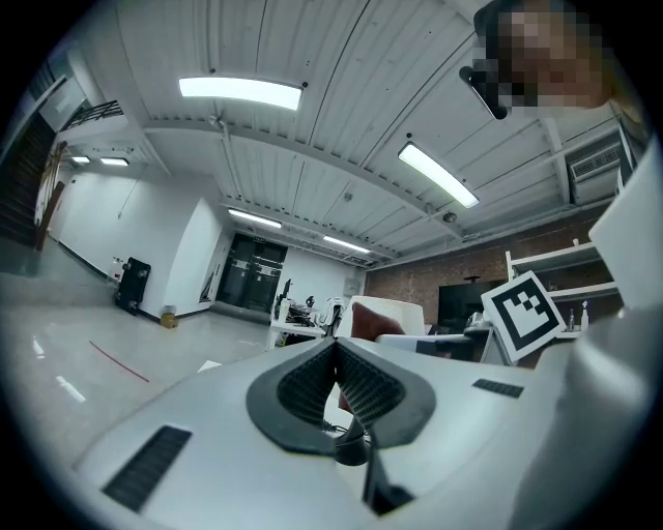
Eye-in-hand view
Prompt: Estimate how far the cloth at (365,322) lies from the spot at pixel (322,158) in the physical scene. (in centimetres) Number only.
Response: 209.0

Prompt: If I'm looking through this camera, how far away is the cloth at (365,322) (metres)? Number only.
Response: 0.196

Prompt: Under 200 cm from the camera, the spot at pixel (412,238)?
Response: No.

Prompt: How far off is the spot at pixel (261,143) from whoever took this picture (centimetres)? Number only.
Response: 153.2

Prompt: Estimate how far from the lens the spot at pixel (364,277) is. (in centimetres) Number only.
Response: 480.4

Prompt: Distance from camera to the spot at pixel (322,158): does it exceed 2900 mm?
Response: No.

